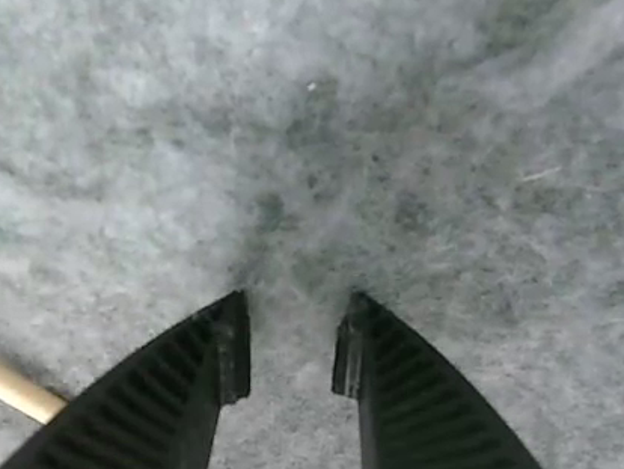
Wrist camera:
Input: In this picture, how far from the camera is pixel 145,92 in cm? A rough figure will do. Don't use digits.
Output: ten centimetres
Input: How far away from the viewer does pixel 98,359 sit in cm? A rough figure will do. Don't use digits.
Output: thirteen centimetres
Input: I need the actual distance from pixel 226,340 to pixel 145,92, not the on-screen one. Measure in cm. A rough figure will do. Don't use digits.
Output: four centimetres
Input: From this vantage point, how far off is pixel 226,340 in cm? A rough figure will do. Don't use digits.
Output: eleven centimetres
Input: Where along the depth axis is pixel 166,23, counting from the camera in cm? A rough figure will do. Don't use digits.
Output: nine centimetres
